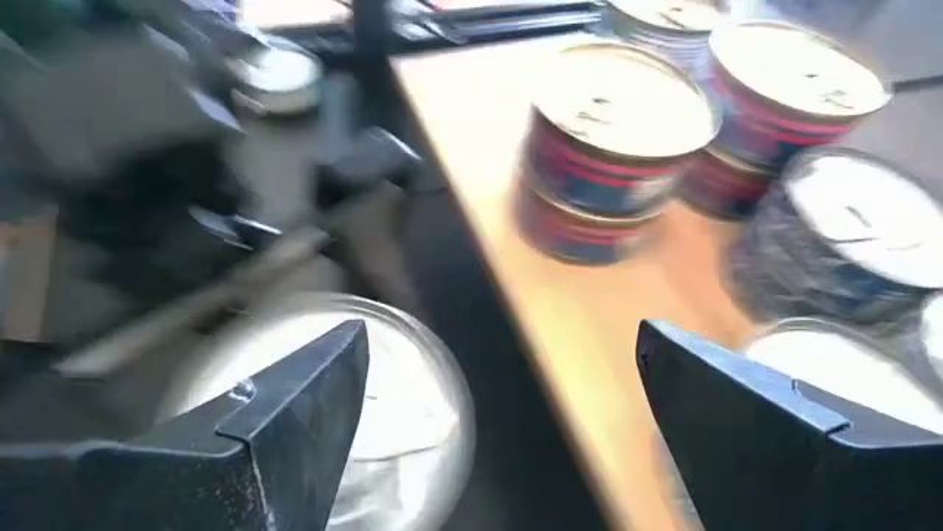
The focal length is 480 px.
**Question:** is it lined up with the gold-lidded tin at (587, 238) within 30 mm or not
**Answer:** no

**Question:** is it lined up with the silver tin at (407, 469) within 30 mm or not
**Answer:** no

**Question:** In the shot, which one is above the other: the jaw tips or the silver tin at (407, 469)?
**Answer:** The jaw tips appear above the silver tin at (407, 469) in the shot.

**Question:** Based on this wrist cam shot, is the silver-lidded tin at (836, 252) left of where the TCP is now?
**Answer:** no

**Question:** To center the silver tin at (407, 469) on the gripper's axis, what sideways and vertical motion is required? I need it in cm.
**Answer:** The in-plane displacement from the gripper axis to the silver tin at (407, 469) amounts to 2.8 cm left and 4.8 cm down.

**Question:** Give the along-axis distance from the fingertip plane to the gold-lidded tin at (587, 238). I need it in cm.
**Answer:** The remaining forward travel before the fingers are even with the gold-lidded tin at (587, 238) is 13.9 cm.

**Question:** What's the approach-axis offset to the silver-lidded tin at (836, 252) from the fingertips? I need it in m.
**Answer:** The approach-axis offset between the TCP and the silver-lidded tin at (836, 252) is 0.100 m.

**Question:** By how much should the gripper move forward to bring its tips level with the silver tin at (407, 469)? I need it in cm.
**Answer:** The silver tin at (407, 469) lies ahead of the gripper tips, along the gripper axis, by 1.3 cm.

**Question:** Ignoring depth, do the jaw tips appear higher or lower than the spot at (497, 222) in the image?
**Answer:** In the image, the jaw tips appear lower than the spot at (497, 222).

